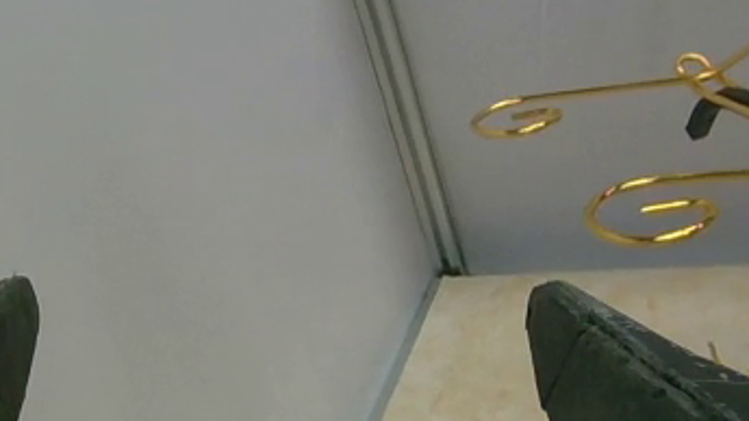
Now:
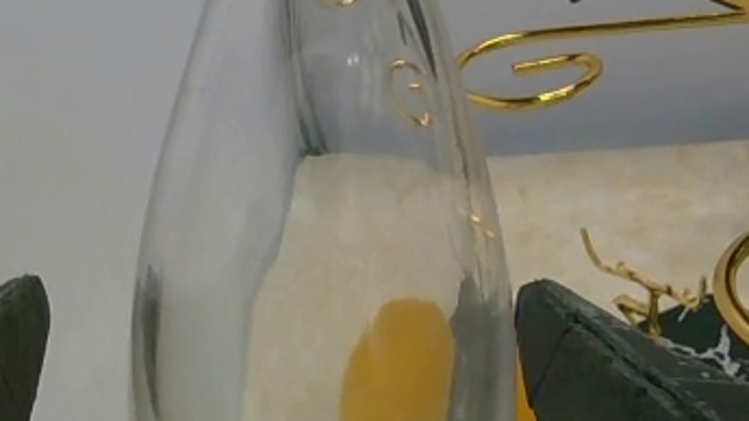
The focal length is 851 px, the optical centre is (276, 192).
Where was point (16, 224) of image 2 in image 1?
[197, 323]
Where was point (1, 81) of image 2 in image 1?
[189, 201]
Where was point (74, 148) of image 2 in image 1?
[244, 258]
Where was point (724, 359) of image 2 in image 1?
out of view
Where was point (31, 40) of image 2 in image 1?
[213, 165]
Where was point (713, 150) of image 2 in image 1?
out of view
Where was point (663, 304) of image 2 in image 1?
out of view
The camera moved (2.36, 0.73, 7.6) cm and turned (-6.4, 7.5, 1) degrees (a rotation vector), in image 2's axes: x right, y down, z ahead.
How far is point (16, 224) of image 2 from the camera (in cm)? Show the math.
In image 1: (197, 323)
Lens distortion: small
Corrected for the turn = (197, 323) rotated by (6.4, -7.5, -1) degrees = (86, 231)
Parallax in x = 86 - 16 = 70 px
Pixels from centre = 86 - 276 = -190 px
Depth = (focal length * move right - pixels from centre * move ahead) / parallax = (851 * 2.36 - (-190) * 7.6) / 70 = (2008.36 - (-1444)) / 70 = 3452.36 / 70 = 49.3 cm
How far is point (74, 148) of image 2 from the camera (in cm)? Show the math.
In image 1: (244, 258)
Lens distortion: small
Corrected for the turn = (244, 258) rotated by (6.4, -7.5, -1) degrees = (132, 164)
Parallax in x = 132 - 74 = 58 px
Pixels from centre = 132 - 276 = -144 px
Depth = (focal length * move right - pixels from centre * move ahead) / parallax = (851 * 2.36 - (-144) * 7.6) / 58 = (2008.36 - (-1094.4)) / 58 = 3102.76 / 58 = 53.5 cm
